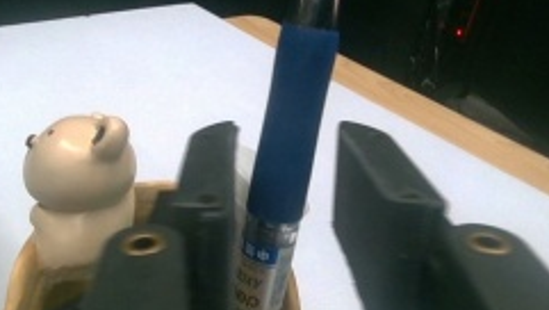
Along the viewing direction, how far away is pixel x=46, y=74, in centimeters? Roughly 33.9 cm.
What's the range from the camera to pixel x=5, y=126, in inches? Depth: 11.0 in.
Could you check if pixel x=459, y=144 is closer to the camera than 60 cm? Yes
